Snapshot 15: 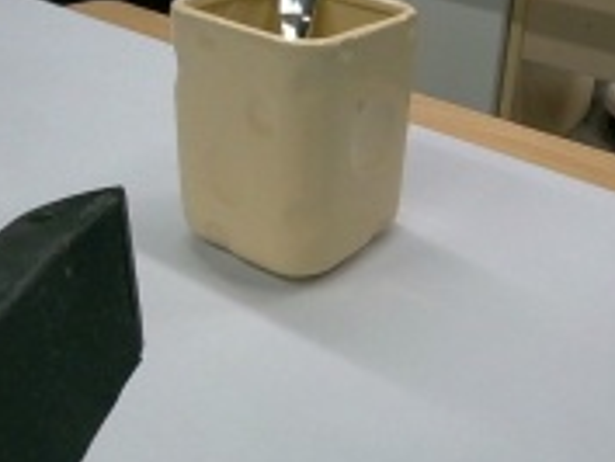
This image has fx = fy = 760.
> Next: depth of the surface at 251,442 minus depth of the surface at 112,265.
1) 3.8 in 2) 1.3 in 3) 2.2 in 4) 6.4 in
4
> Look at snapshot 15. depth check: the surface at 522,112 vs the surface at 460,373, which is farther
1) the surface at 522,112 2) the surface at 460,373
1
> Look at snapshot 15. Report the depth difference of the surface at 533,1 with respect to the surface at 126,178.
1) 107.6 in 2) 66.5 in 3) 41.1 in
3
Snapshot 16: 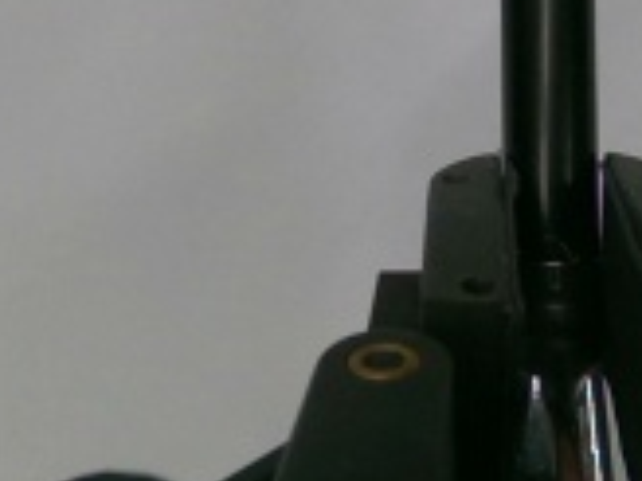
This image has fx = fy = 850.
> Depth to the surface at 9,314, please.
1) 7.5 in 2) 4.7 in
1
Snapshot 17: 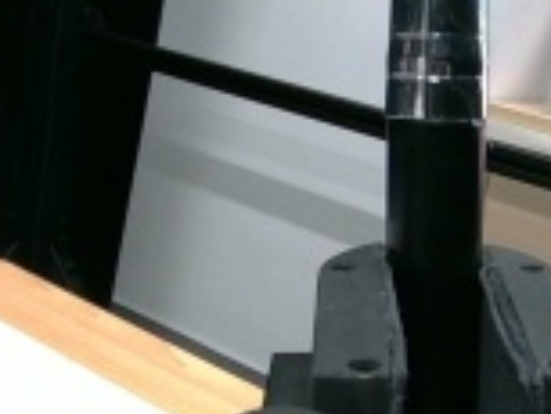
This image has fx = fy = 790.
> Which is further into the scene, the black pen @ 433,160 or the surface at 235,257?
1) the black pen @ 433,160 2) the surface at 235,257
2
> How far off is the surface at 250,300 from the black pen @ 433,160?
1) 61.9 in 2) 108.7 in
1
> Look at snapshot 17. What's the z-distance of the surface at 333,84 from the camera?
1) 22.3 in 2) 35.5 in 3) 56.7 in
3
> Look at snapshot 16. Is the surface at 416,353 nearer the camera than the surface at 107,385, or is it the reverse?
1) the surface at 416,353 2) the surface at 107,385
1
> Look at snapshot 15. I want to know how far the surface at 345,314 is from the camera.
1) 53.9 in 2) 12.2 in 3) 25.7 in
2
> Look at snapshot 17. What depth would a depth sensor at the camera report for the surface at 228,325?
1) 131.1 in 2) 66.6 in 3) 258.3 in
2
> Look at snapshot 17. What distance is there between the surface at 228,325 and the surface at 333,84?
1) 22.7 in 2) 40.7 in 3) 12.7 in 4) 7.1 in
1
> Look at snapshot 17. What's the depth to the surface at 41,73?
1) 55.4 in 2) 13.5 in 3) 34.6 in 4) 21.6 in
1
